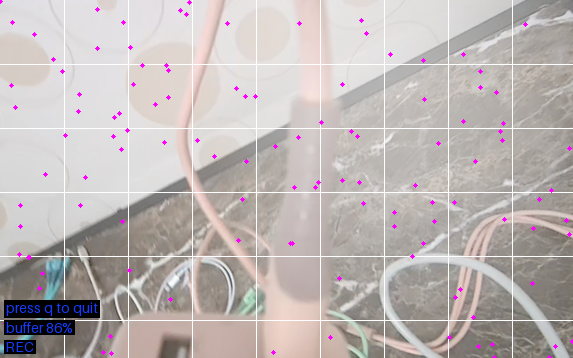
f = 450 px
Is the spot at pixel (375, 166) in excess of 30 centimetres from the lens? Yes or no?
yes
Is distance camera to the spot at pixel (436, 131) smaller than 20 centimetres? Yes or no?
no
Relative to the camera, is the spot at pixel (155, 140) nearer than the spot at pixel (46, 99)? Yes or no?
no
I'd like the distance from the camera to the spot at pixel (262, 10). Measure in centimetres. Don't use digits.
forty-six centimetres
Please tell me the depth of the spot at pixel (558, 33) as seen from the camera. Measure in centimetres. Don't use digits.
forty-six centimetres
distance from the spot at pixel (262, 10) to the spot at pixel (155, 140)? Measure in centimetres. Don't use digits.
twenty centimetres
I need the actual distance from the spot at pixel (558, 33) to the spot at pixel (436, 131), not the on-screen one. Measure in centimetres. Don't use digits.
thirteen centimetres
